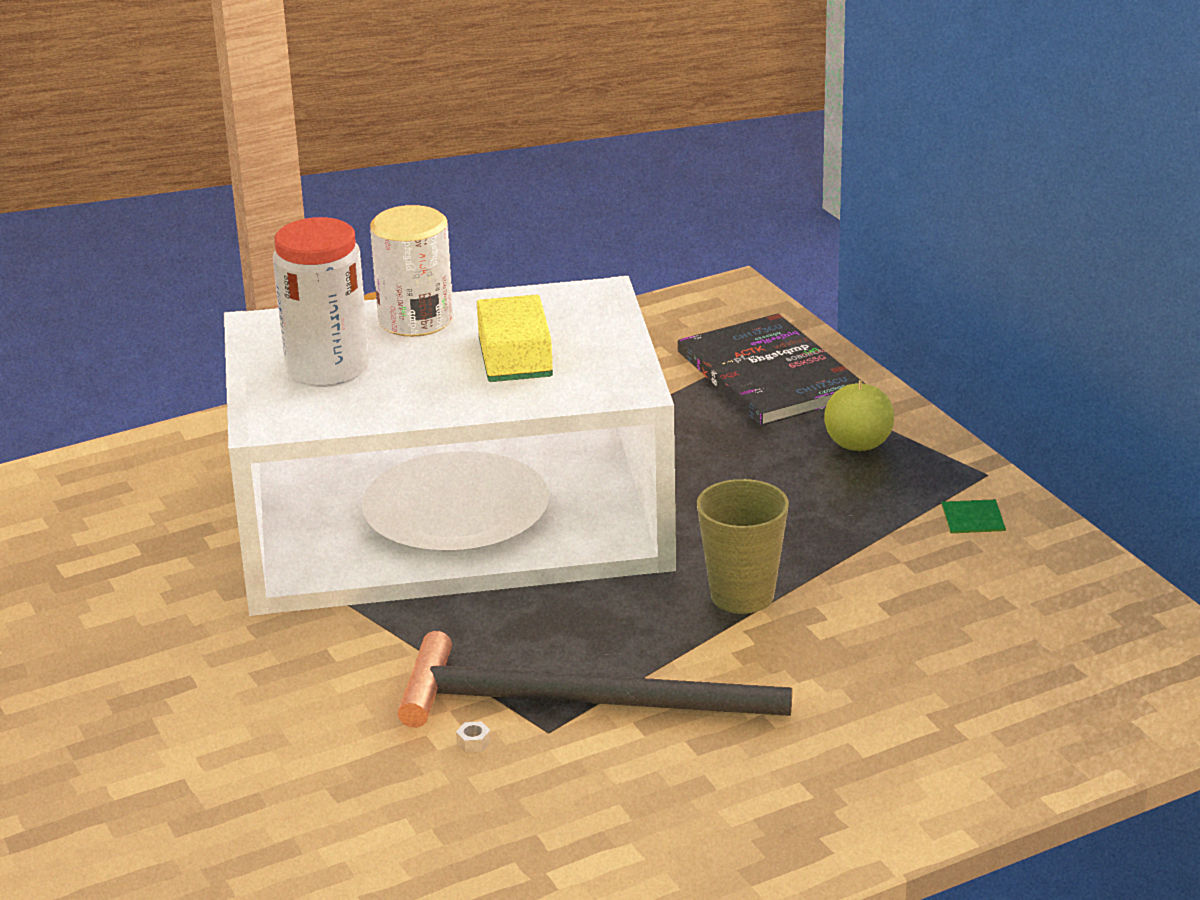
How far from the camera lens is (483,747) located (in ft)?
6.960

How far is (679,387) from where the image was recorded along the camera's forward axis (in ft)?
8.747

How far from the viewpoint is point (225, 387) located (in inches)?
181.20

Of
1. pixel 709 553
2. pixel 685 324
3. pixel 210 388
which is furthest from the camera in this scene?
pixel 210 388

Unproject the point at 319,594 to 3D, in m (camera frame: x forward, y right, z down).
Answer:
(2.309, -0.264, 0.136)

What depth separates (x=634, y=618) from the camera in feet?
7.505

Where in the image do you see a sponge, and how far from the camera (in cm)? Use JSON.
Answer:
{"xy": [514, 338], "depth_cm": 229.5}

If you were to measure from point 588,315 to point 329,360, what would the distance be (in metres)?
0.278

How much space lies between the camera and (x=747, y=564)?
2.253 metres

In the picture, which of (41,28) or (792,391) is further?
(41,28)

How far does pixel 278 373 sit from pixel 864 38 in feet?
2.845

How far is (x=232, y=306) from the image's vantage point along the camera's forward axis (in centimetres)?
488.8

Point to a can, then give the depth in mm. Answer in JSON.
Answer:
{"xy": [412, 270], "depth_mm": 2350}

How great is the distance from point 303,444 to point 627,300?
0.396 m

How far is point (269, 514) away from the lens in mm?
2429

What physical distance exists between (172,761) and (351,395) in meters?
0.389

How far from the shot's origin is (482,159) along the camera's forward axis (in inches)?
215.46

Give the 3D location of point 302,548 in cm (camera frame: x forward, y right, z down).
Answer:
(237.4, -28.8, 9.5)

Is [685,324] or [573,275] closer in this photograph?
[685,324]
